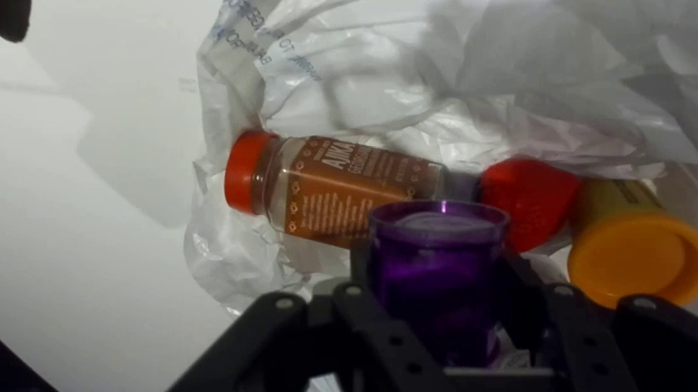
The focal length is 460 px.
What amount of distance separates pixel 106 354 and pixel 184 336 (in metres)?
0.102

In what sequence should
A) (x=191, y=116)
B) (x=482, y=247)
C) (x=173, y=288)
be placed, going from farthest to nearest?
1. (x=173, y=288)
2. (x=191, y=116)
3. (x=482, y=247)

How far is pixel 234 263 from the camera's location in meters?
0.251

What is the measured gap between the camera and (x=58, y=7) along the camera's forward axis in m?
0.254

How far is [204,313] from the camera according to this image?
1.170ft

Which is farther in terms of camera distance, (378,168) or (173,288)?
(173,288)

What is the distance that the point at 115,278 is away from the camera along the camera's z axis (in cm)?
36.3

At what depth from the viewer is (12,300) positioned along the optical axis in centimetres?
41.6

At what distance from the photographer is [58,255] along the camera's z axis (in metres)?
0.366

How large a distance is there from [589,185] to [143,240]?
290 mm

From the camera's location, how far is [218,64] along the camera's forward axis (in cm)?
18.8

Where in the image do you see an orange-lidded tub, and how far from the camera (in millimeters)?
(639,263), 187 millimeters

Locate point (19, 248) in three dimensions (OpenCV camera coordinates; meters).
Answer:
(-0.270, 0.044, 0.375)

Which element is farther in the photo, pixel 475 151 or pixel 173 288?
pixel 173 288

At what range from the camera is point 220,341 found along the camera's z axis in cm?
10.2

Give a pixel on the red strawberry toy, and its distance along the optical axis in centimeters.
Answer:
(527, 203), 20.7 centimeters

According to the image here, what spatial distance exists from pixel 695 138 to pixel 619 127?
0.082ft

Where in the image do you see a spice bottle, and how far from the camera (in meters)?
(337, 188), 0.214 meters

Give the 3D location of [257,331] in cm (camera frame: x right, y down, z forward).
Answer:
(-2.1, 3.1, 10.5)

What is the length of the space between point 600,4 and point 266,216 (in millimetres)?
168
